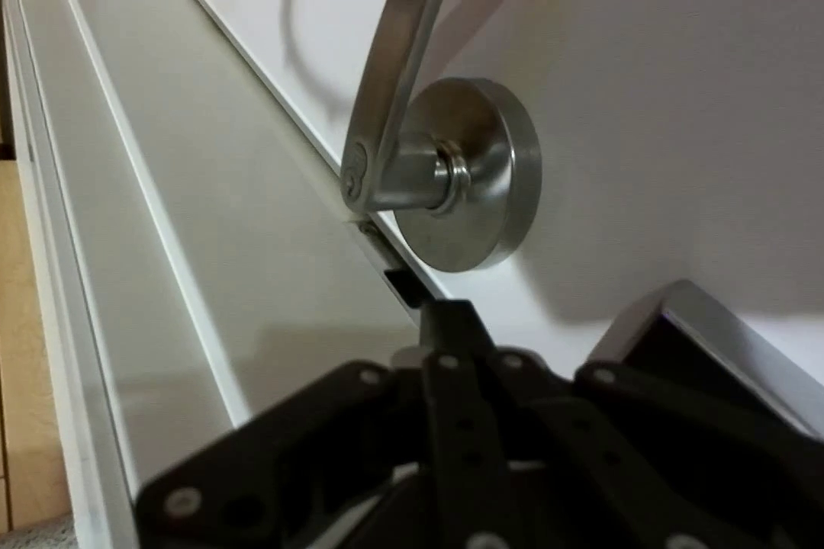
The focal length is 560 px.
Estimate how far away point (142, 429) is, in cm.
19.6
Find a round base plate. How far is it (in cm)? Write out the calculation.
Location: (466, 111)
Edges: (462, 271), (477, 79)
Size in pixels = √((477 - 462)² + (271 - 79)²) = 193 px
Physical size ≈ 8.6 cm
Depth = focal length · physical size / size in pixels = 560 · 8.6 / 193 = 25.0 cm
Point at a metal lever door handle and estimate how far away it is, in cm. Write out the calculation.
Location: (442, 151)
Edges: (351, 114), (540, 158)
Size in pixels = √((540 - 351)² + (158 - 114)²) = 194 px
Physical size ≈ 7.9 cm
Depth = focal length · physical size / size in pixels = 560 · 7.9 / 194 = 22.8 cm
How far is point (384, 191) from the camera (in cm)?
23.5
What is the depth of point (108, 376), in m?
0.211
